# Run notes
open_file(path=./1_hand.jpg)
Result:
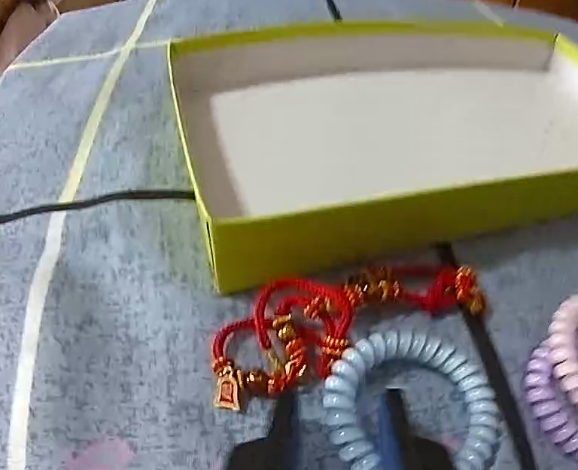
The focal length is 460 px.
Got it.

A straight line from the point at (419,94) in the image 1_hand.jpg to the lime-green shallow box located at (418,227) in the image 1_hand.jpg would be 126mm long.
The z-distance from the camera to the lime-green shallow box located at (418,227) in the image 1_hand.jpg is 160mm.
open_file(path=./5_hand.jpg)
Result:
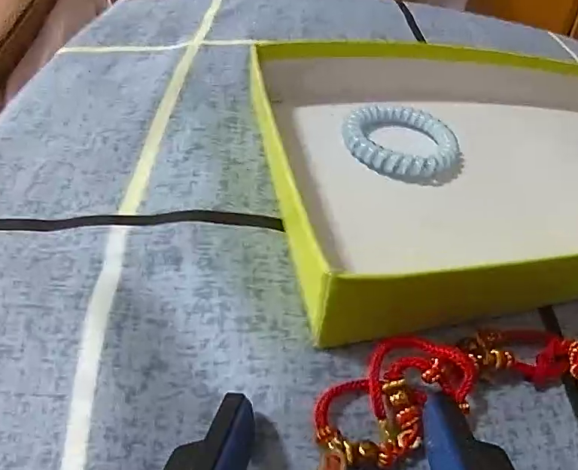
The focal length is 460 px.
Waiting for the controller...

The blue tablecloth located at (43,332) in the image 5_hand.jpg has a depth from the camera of 132mm.
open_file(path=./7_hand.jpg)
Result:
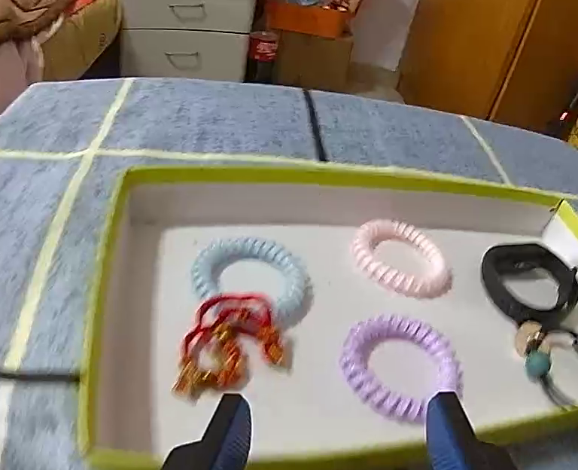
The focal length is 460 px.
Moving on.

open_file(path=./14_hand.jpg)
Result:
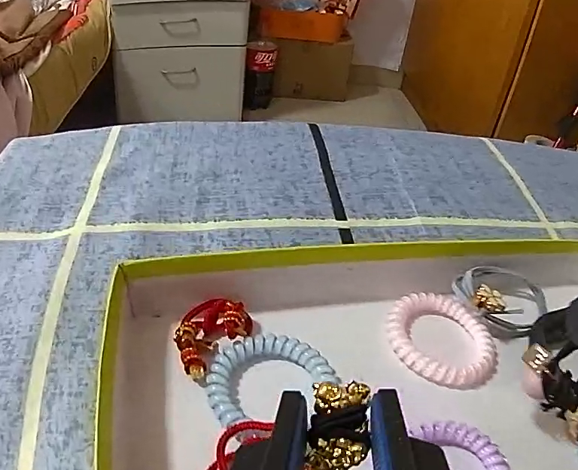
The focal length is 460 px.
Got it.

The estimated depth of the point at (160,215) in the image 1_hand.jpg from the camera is 182mm.
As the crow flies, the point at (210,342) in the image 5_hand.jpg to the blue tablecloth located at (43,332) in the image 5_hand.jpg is 56mm.
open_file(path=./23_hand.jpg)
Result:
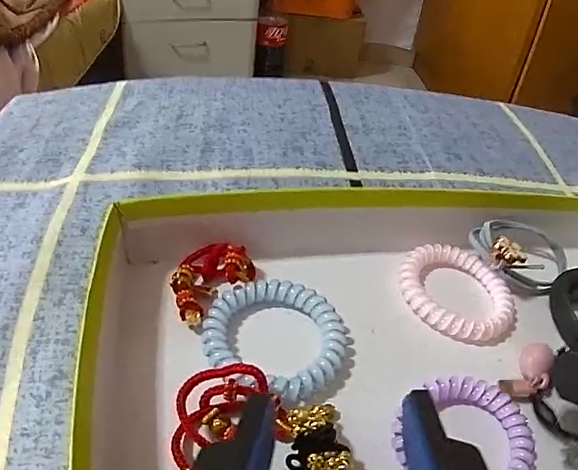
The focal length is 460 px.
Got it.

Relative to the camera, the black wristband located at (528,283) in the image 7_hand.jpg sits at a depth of 249mm.
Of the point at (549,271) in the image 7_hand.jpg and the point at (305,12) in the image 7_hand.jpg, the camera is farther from the point at (305,12) in the image 7_hand.jpg.
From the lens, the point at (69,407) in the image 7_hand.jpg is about 154mm away.
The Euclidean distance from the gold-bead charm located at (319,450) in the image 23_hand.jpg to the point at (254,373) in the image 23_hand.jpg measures 32mm.
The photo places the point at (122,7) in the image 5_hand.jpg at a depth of 340mm.
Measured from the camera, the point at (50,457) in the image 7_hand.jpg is 138mm away.
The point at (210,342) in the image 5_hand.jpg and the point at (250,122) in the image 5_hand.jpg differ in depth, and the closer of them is the point at (210,342) in the image 5_hand.jpg.
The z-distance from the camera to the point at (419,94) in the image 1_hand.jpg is 254mm.
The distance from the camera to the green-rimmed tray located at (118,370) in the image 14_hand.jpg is 166mm.
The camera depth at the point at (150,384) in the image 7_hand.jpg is 169mm.
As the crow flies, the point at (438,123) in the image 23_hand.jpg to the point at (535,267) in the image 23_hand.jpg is 140mm.
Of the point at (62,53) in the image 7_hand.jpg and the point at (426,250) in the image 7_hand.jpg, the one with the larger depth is the point at (62,53) in the image 7_hand.jpg.
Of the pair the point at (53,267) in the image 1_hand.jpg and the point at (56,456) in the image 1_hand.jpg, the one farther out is the point at (53,267) in the image 1_hand.jpg.
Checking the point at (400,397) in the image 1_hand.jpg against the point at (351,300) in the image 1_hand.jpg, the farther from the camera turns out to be the point at (351,300) in the image 1_hand.jpg.
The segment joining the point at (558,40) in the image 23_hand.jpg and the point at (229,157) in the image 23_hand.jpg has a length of 977mm.
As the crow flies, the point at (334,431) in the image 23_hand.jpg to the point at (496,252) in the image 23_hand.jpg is 109mm.
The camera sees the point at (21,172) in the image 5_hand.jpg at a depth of 188mm.
